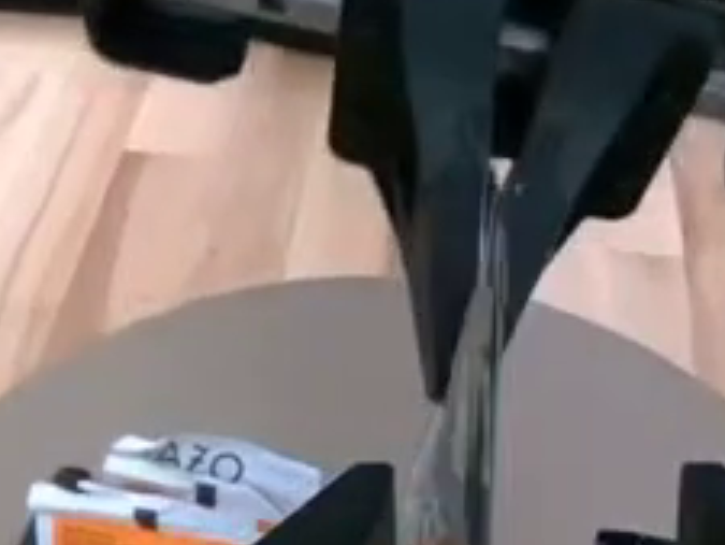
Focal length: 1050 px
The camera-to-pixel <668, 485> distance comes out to 39.1 cm.
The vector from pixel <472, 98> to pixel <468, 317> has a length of 4.3 cm.
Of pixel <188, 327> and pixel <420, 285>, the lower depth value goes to pixel <420, 285>.
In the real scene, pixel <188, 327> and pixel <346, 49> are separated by 25.7 cm, point to point.
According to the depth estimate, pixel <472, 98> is 18.9 cm from the camera.
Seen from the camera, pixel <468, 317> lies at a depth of 17.0 cm.
